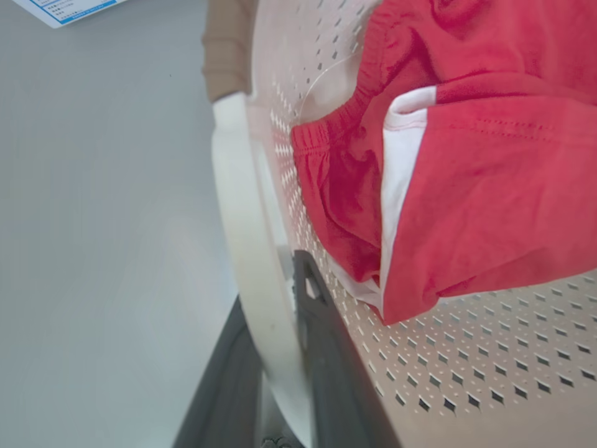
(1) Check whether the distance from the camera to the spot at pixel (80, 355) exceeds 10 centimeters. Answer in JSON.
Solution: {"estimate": true}
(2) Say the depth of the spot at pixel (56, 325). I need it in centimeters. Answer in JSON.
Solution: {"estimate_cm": 28.7}
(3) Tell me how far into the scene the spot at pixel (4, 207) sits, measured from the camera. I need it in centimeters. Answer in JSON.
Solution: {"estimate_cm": 26.1}
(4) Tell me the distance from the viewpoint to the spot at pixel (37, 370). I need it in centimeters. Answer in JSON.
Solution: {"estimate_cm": 29.2}
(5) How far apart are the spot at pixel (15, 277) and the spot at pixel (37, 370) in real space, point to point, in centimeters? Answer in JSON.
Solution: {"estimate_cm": 10.0}
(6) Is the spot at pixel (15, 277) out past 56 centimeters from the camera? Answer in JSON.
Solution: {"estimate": false}
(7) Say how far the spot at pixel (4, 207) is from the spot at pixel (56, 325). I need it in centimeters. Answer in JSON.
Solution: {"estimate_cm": 12.4}
